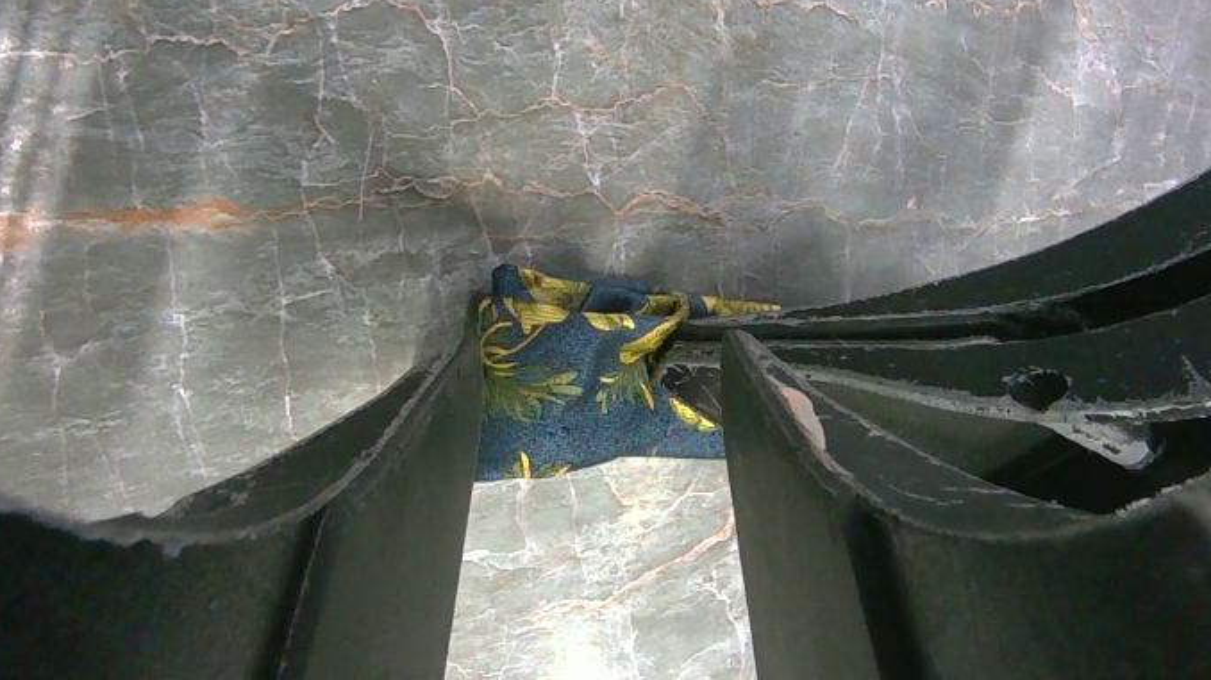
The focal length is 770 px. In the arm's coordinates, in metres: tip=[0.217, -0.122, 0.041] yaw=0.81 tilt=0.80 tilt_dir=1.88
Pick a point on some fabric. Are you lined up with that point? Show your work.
Fabric: pixel (572, 336)
Spot straight below the gripper: (570, 332)
Offset right in the picture ≈ 0.001 m
Offset up in the picture ≈ -0.001 m
Picture right, in the arm's axes = (cos(yaw), sin(yaw)) = (cos(0.81), sin(0.81)) = (0.689, 0.724)
Picture up, in the arm's axes = (-sin(yaw), cos(yaw)) = (-0.724, 0.689)
Move = offset right × picture right + offset up × picture up = 0.001 × (0.689, 0.724) + (-0.001) × (-0.724, 0.689) = (0.001, 0.000) m
New position = tip + move = (0.217, -0.122) + (0.001, 0.000) = (0.218, -0.122) m
Length of the move = √(0.001² + 0.000²) = 0.001 m
Lined up (within 0.02 m)? 0.001 < 0.02, so yes
